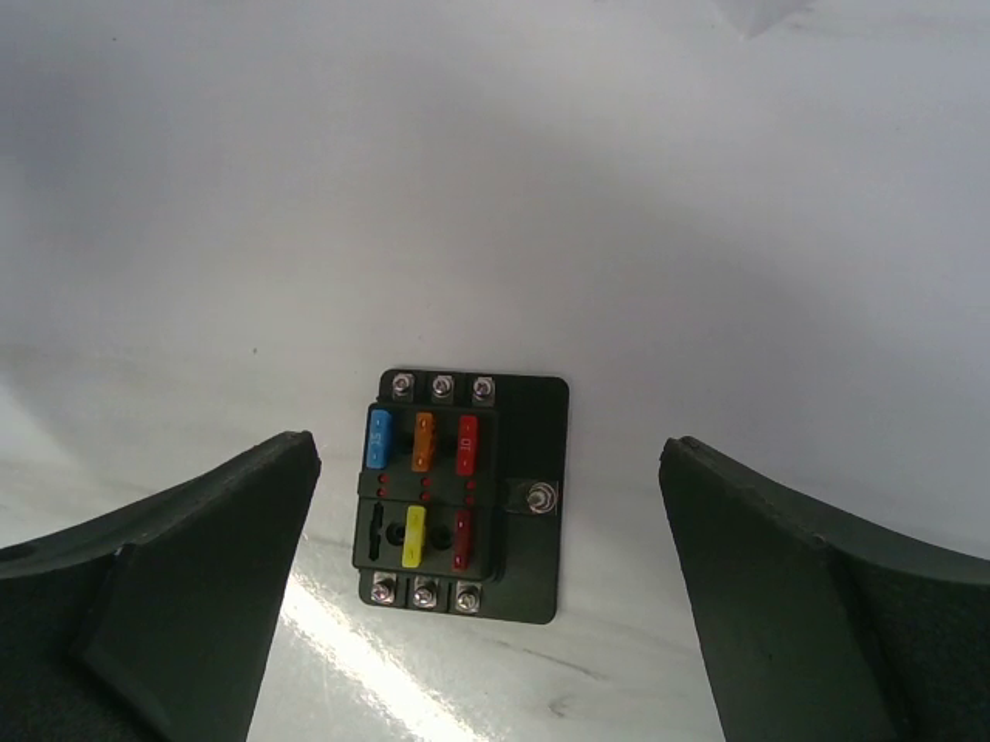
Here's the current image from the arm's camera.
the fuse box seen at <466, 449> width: 6.9 cm
